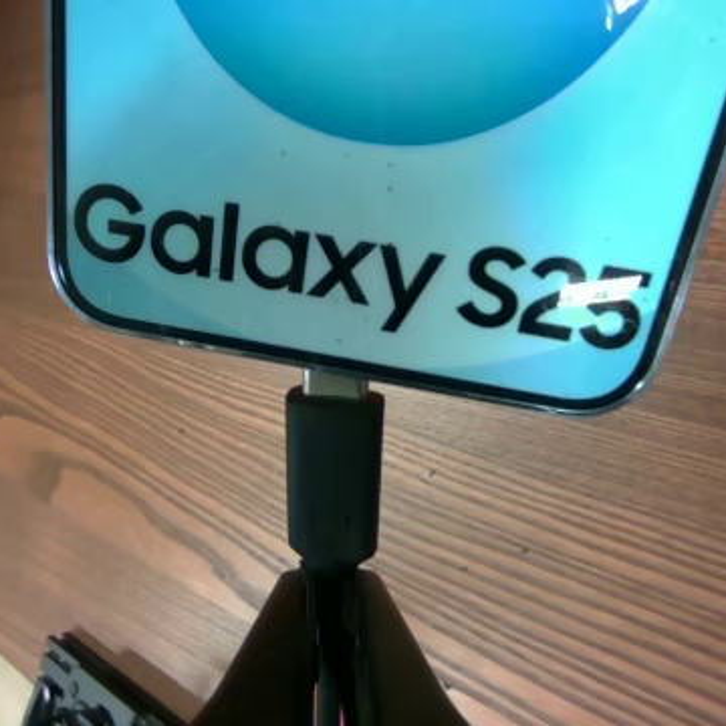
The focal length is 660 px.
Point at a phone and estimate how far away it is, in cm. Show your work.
Position in the image: (386, 188)
Opposite edges: (51, 206), (712, 206)
Size in pixels = 712 − 51 = 661 px
Physical size ≈ 6.9 cm
Depth = focal length × physical size ÷ size in pixels = 660 × 6.9 ÷ 661 = 6.9 cm
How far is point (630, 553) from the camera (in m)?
0.303
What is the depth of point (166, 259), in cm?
7.2
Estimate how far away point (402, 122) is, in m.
0.064
